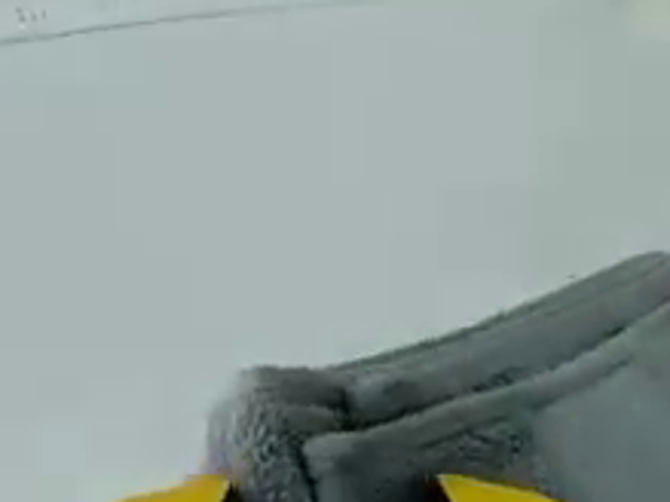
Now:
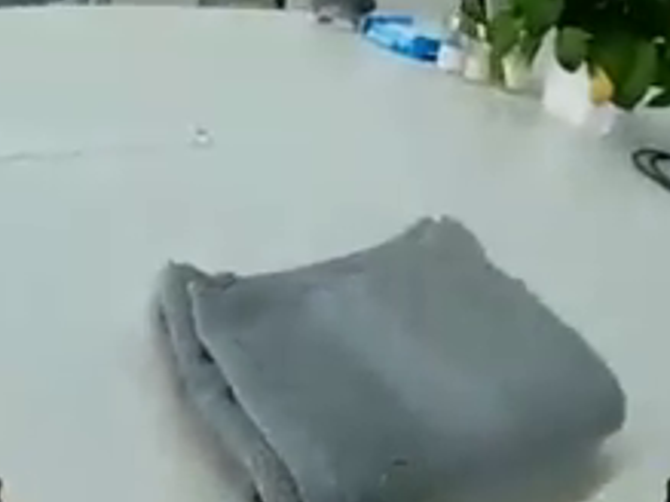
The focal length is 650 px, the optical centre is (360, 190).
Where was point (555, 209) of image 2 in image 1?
out of view
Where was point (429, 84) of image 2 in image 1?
out of view
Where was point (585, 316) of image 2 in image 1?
out of view
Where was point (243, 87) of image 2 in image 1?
out of view
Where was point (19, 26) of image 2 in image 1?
out of view
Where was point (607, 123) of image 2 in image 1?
out of view
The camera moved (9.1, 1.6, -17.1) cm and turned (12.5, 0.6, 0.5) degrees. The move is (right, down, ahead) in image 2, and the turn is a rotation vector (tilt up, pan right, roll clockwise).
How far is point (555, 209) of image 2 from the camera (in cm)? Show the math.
Same point in image 1: out of view, so can't triangulate
Estimated depth ≈ 58.1 cm
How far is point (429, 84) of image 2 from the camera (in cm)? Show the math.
Same point in image 1: out of view, so can't triangulate
Estimated depth ≈ 91.1 cm
